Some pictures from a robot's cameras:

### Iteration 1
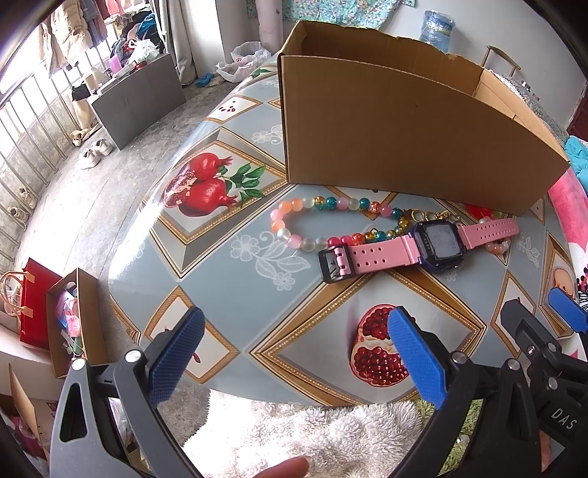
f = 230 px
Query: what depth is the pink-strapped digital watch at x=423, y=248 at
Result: 14.6 cm
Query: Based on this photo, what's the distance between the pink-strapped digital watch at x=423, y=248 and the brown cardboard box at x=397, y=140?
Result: 8.3 cm
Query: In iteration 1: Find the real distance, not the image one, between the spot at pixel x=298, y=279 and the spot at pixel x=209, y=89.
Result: 161.7 cm
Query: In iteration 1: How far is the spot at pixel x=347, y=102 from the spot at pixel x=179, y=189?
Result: 16.6 cm

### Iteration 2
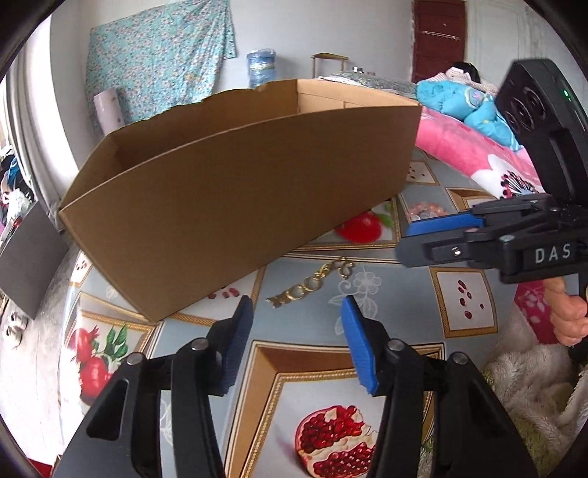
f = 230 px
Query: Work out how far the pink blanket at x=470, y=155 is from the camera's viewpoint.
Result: 30.8 cm
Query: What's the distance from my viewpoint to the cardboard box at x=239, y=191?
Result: 12.1 cm
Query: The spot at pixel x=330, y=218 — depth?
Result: 19.4 cm
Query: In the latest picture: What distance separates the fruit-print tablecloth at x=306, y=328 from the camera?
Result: 14.4 cm
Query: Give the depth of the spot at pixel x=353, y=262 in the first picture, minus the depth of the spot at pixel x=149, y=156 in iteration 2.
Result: -8.9 cm
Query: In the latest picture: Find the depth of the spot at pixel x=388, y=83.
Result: 67.7 cm
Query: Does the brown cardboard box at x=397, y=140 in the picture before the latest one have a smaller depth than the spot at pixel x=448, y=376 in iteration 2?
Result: nope
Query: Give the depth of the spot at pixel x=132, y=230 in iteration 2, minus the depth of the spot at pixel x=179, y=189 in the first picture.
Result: -9.8 cm
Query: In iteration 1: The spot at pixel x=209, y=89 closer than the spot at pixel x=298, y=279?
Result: nope
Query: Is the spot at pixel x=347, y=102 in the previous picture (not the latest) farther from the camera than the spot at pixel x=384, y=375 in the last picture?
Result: yep
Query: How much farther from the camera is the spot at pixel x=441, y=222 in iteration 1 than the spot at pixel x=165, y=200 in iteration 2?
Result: 5.7 cm
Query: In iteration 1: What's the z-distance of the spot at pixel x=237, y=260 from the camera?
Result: 16.0 cm
